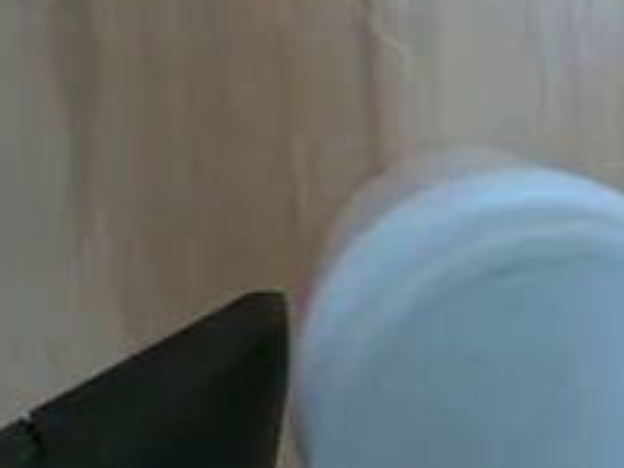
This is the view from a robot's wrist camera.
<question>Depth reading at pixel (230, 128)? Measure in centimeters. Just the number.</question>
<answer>13.8</answer>
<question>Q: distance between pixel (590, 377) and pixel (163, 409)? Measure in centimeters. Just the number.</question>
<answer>3.2</answer>
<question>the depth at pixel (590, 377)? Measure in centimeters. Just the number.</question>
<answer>6.6</answer>
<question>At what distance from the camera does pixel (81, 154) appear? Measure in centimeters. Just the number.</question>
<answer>13.9</answer>
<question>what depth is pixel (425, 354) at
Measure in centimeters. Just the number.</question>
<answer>6.6</answer>
